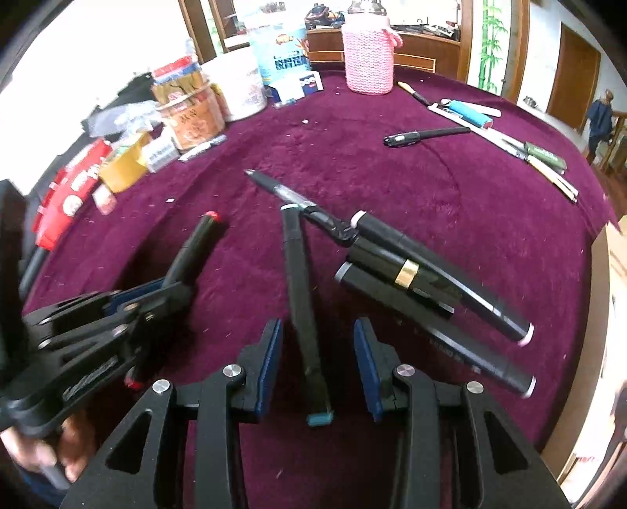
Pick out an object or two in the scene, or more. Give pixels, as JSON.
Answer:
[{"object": "pink knitted holder", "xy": [368, 55]}]

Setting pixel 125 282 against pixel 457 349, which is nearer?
pixel 457 349

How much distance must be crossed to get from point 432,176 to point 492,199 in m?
0.063

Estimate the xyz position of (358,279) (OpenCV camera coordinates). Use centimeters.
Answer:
(2.4, 0.8, 13.3)

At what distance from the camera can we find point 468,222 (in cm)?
16.1

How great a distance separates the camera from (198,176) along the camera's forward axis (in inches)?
8.95

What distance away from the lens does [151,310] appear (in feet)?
0.377

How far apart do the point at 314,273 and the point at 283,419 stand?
92mm

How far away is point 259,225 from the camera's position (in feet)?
0.599

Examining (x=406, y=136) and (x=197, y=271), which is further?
(x=406, y=136)

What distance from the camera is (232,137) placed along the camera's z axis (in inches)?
10.85

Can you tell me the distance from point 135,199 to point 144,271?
0.470ft

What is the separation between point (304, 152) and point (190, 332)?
196mm

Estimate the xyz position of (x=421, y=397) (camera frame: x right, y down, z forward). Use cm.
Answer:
(3.3, 4.1, 6.1)

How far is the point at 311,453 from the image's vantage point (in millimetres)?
99

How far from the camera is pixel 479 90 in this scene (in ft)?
0.981

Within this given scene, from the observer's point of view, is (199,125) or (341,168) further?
(199,125)

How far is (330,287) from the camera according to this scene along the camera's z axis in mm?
148
